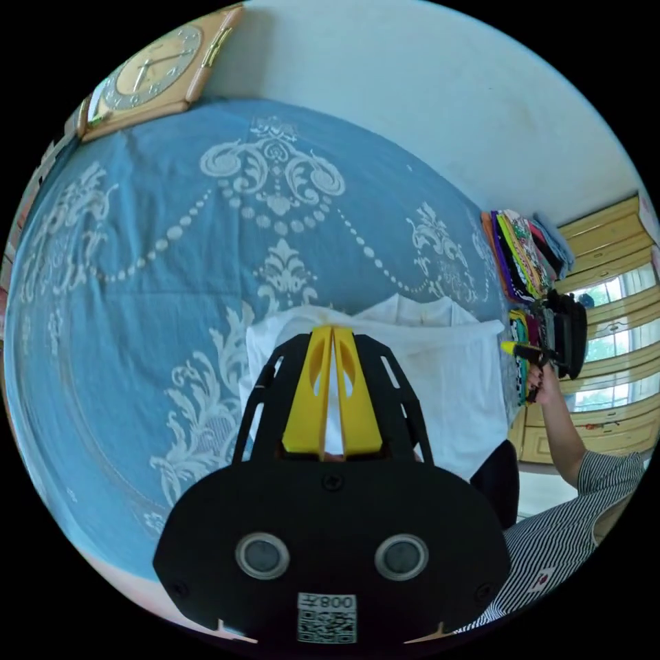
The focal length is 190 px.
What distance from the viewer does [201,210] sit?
0.940 feet

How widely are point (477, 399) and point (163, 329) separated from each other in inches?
35.51

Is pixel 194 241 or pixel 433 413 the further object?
pixel 433 413

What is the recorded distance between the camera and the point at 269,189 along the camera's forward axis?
0.358m

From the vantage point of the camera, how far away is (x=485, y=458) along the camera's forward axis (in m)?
0.532

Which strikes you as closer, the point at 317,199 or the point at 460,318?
the point at 317,199

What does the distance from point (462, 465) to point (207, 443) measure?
0.744 metres

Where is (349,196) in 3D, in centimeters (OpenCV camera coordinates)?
(4.9, -38.7, 45.8)

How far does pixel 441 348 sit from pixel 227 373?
53.5 cm

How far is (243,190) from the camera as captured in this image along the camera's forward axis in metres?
0.331

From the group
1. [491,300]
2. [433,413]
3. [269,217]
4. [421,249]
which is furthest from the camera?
[491,300]

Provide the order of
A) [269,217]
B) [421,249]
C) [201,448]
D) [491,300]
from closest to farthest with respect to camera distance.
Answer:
1. [201,448]
2. [269,217]
3. [421,249]
4. [491,300]

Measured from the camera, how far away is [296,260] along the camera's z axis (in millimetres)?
365

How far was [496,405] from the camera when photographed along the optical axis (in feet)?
2.048

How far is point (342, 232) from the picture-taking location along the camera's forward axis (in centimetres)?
42.6

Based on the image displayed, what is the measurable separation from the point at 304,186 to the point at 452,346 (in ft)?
2.037

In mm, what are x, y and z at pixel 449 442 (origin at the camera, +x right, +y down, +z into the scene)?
(365, 331, 475)

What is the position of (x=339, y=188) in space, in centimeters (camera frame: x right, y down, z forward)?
(2.0, -41.2, 44.7)

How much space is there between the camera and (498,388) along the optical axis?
0.646 metres

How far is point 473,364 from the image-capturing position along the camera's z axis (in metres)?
0.576

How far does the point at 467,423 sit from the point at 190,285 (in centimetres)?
85.2

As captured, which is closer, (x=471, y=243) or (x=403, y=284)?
(x=403, y=284)

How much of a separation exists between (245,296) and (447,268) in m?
0.681
